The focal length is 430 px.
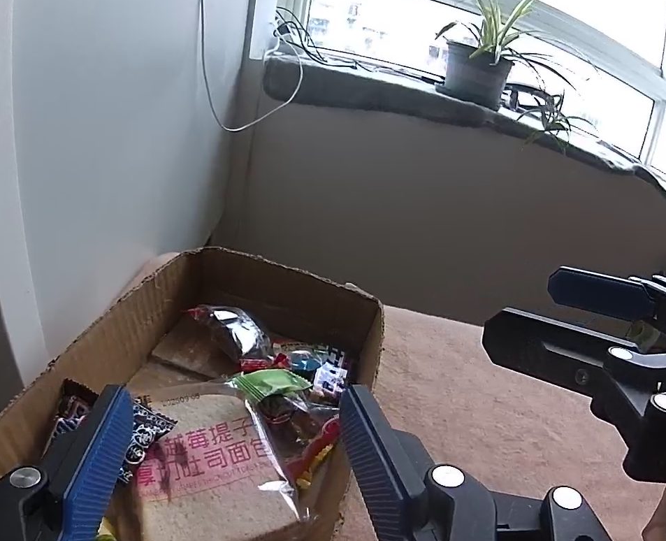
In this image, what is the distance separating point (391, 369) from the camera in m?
0.368

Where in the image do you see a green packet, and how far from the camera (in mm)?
(269, 381), 254 mm

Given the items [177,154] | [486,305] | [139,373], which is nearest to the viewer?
[139,373]

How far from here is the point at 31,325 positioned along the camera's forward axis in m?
0.216

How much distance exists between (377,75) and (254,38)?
244mm

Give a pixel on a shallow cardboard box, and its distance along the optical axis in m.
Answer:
(363, 319), 0.344 m

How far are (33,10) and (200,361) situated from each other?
26.8 centimetres

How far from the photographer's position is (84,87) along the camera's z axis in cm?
23.5

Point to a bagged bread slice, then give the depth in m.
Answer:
[216,474], 0.196 m

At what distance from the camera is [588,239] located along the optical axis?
2.847 feet

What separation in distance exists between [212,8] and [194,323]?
0.407 meters

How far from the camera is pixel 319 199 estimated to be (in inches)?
33.06

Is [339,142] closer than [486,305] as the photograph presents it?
Yes

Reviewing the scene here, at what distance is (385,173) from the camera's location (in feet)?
2.664

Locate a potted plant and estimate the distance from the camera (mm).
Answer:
(482, 61), 756 mm

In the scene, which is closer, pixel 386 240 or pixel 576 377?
pixel 576 377

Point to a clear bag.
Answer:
[223, 330]

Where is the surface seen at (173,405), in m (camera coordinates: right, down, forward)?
(-0.089, 0.078, 0.225)

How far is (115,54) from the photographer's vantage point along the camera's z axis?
0.266 m

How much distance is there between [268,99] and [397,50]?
0.889m

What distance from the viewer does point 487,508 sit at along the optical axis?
0.226 feet

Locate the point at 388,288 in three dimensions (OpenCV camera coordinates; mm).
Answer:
(120, 38, 928)
